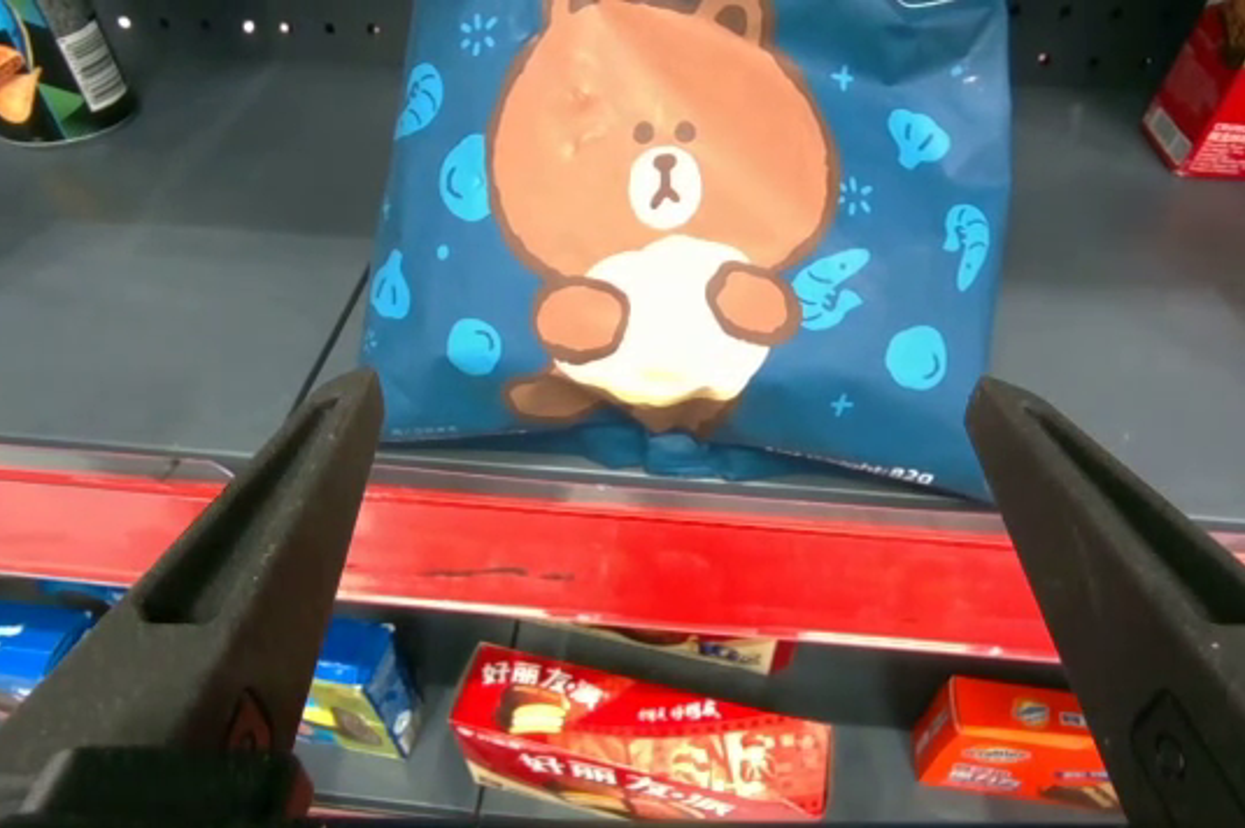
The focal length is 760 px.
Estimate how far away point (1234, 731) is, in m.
0.067
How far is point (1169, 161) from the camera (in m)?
0.356
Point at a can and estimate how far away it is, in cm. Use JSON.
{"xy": [29, 54], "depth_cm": 35.0}
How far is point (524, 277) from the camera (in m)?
0.192
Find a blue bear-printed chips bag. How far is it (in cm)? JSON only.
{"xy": [694, 208], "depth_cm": 18.8}
